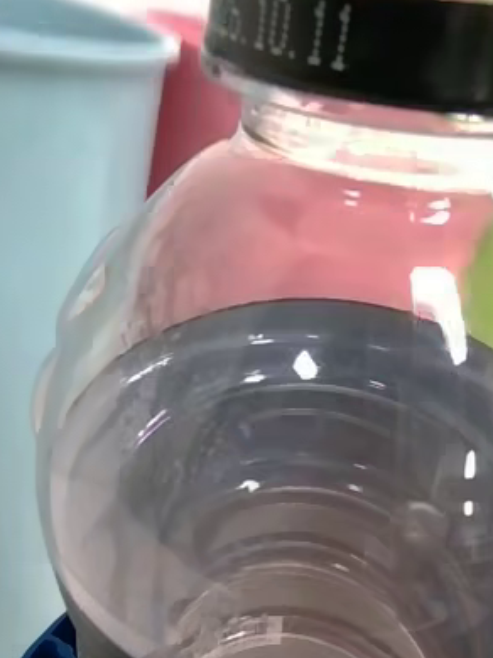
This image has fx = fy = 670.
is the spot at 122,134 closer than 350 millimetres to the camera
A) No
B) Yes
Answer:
B
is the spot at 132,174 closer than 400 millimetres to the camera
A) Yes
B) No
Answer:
A
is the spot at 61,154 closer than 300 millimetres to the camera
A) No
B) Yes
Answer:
B
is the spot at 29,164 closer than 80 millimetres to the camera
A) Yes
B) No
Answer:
B
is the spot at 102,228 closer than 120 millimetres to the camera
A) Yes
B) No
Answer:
B
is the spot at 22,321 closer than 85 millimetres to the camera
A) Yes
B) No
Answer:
B
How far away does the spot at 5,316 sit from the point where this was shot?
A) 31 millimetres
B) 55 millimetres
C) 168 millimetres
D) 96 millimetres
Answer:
C
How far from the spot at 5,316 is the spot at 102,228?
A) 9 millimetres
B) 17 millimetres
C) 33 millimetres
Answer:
C
